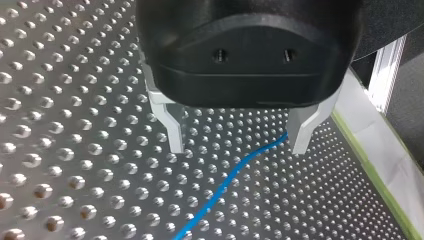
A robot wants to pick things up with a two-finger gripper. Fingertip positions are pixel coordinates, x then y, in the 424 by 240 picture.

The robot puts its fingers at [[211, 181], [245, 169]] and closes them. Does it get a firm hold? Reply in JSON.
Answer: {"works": false, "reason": "slips"}

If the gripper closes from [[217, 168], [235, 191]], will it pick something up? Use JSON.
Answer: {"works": true}

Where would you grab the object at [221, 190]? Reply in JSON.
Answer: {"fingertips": [[219, 165], [237, 188]]}

